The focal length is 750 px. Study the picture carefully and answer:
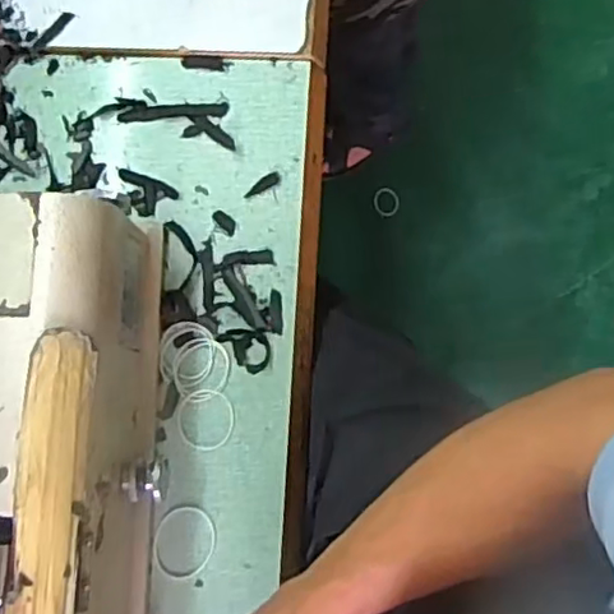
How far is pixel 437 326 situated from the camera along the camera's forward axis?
137.5cm

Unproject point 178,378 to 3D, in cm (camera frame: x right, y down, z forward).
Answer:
(-11.1, 5.7, 63.6)

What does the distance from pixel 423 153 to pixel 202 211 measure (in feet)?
2.766

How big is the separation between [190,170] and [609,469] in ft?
1.491

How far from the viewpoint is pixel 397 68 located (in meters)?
1.212

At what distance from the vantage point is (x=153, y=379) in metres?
0.631

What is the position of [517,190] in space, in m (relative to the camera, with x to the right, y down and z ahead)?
(0.394, -0.228, 1.428)

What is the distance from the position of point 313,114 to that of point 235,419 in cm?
28.3

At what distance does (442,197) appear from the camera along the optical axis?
142.2 centimetres

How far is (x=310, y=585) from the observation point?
1.440 ft

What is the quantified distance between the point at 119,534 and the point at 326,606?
0.224 metres

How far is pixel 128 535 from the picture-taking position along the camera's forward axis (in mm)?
597

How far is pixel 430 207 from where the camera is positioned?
141.5 cm

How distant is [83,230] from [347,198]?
89.9 cm

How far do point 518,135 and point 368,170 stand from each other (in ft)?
0.989

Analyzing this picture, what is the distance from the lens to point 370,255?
1.376 meters

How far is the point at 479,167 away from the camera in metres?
1.427

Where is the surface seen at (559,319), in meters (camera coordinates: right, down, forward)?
(0.452, 0.015, 1.390)
